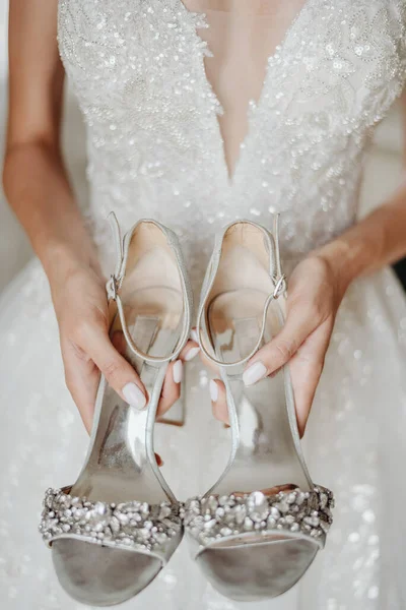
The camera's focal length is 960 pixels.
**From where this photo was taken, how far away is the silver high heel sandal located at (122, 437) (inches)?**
22.3

